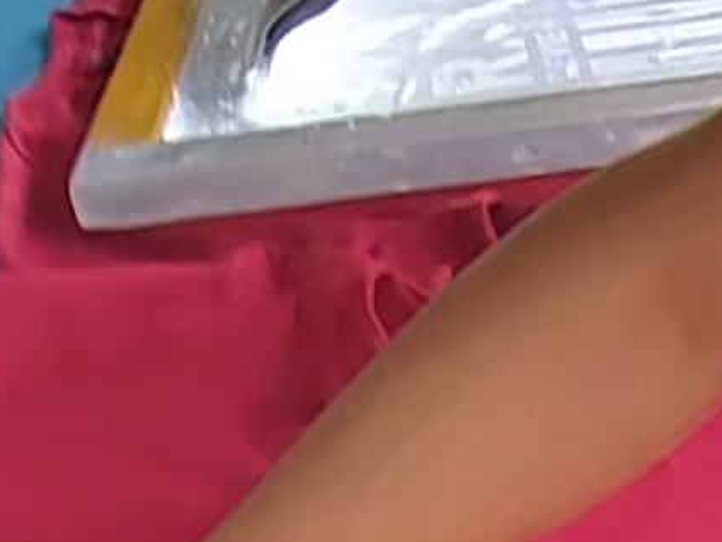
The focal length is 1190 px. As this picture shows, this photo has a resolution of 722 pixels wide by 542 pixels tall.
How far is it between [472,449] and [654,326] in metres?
0.06

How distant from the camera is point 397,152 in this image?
2.175 ft

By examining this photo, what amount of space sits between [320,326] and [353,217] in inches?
4.99

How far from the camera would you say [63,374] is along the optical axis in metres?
0.57

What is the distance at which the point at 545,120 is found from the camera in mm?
656

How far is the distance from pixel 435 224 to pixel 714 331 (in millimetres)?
293

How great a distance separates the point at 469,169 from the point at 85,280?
217 millimetres

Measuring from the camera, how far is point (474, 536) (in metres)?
0.35

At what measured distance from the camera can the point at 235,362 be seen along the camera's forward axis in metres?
0.55

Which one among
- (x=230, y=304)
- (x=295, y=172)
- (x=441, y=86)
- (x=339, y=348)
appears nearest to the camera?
(x=339, y=348)

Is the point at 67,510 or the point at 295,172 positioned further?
the point at 295,172

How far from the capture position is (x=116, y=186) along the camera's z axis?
66.2cm

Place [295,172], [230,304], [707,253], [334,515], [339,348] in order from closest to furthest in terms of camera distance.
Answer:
[707,253], [334,515], [339,348], [230,304], [295,172]

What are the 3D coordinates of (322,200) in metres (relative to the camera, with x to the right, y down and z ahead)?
(-0.021, -0.040, 0.677)

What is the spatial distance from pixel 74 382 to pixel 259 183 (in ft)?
0.53

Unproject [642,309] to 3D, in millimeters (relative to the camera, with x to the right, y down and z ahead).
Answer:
(75, 10, 314)

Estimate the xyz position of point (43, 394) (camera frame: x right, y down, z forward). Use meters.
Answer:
(-0.144, 0.056, 0.564)

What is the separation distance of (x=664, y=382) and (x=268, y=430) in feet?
0.74

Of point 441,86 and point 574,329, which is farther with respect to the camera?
point 441,86

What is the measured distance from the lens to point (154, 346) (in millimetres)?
571

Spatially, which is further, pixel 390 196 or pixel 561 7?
pixel 561 7

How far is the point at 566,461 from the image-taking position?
0.34 m

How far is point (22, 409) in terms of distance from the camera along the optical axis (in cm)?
55.8
